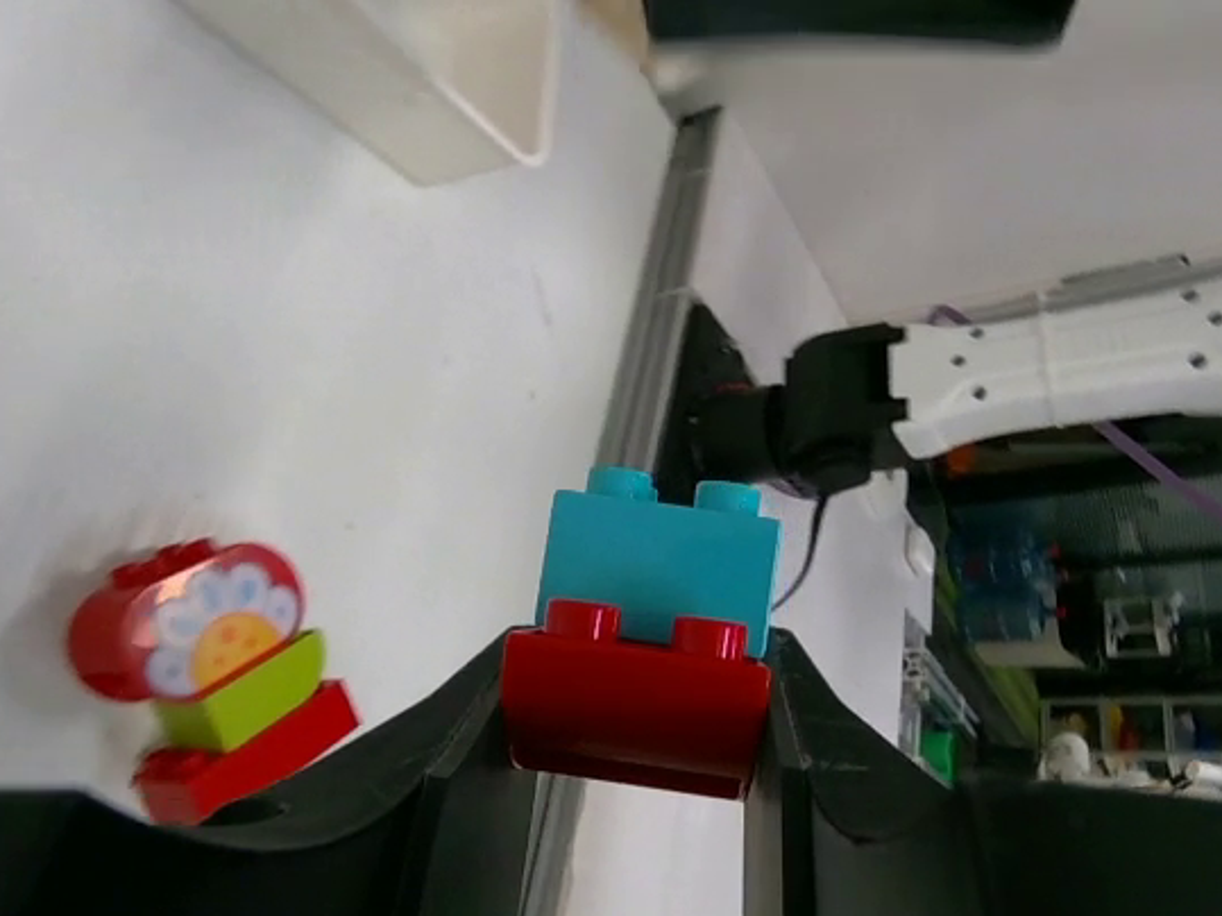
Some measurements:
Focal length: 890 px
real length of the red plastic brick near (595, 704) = 3.3 centimeters.
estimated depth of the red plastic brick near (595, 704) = 10.8 centimeters.
